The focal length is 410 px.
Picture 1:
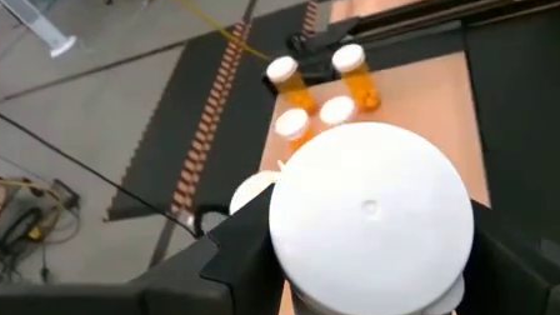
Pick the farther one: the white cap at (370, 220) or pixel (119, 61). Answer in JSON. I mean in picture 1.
{"answer": "pixel (119, 61)"}
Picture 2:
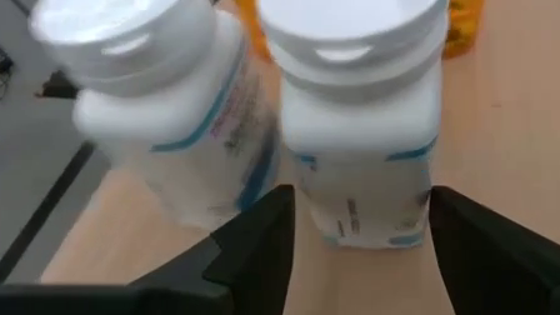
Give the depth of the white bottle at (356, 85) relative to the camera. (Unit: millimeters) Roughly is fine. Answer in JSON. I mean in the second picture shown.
{"answer_mm": 73}
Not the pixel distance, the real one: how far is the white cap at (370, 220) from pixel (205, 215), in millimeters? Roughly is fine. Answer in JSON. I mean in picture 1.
{"answer_mm": 1521}
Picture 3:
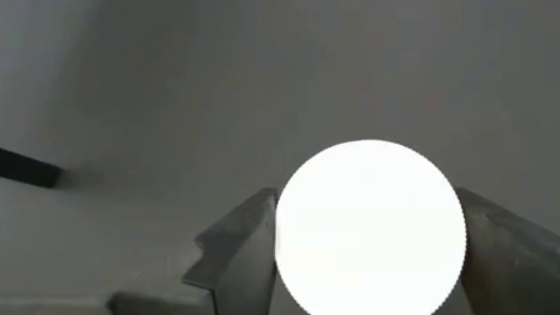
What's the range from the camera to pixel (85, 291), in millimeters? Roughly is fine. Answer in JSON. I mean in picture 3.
{"answer_mm": 186}
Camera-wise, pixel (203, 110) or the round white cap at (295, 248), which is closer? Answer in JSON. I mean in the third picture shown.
{"answer": "round white cap at (295, 248)"}
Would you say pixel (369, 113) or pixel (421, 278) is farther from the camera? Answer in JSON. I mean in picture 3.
{"answer": "pixel (369, 113)"}
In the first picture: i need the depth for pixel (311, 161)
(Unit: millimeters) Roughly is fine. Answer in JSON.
{"answer_mm": 81}
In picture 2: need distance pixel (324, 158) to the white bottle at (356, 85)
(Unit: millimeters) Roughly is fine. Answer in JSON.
{"answer_mm": 20}
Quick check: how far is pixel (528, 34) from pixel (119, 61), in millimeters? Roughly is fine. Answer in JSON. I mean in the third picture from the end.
{"answer_mm": 3244}
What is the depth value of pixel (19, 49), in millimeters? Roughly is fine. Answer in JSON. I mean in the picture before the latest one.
{"answer_mm": 2219}
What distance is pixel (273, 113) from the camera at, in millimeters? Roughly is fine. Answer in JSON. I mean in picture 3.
{"answer_mm": 184}
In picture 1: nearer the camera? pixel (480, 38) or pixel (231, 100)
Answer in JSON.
{"answer": "pixel (480, 38)"}
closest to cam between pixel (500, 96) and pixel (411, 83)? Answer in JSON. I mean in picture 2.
{"answer": "pixel (411, 83)"}
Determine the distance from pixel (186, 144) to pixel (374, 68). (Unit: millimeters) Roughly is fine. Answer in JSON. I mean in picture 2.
{"answer_mm": 54}
